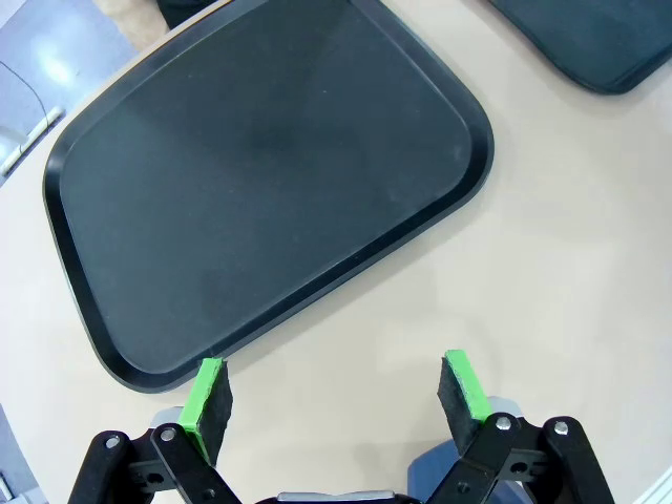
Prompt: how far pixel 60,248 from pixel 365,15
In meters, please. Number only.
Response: 0.330

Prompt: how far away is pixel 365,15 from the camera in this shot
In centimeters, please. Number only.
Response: 27.8

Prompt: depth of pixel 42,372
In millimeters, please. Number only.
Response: 275

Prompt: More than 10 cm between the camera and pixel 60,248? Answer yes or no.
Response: yes

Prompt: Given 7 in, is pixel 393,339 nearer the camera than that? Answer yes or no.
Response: no

